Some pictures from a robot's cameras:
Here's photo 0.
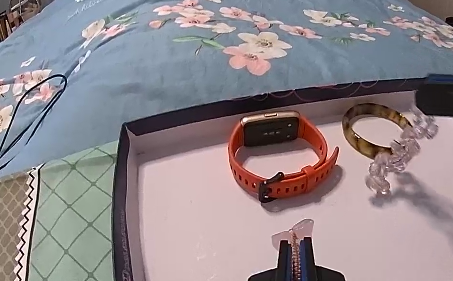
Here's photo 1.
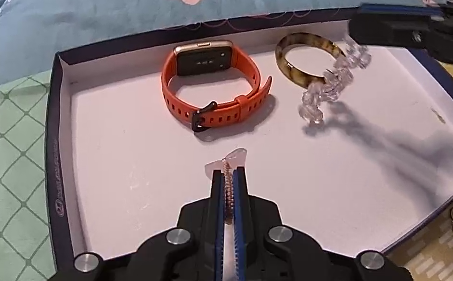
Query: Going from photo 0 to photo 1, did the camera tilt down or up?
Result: down
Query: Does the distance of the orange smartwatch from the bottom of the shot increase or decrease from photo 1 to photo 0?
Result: decrease
